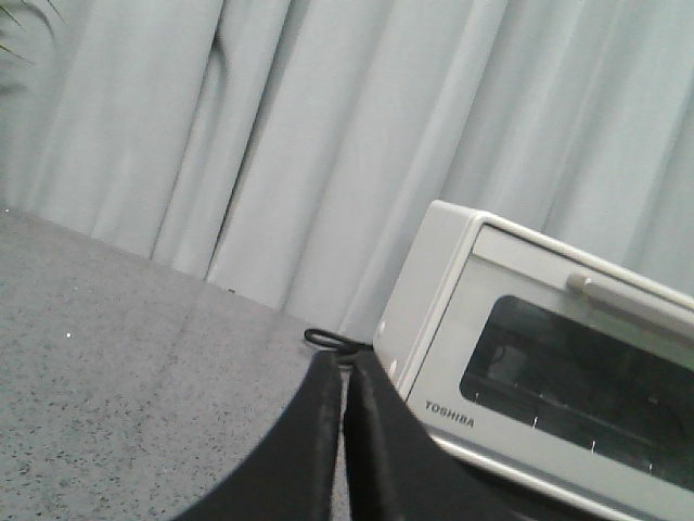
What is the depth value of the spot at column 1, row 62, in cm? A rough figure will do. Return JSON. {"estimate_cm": 63}
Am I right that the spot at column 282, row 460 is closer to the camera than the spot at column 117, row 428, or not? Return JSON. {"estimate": true}
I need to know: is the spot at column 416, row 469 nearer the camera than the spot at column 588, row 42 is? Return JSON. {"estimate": true}
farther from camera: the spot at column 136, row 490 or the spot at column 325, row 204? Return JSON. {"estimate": "spot at column 325, row 204"}
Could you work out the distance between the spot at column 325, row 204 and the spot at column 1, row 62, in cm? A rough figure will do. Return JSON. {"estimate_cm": 41}
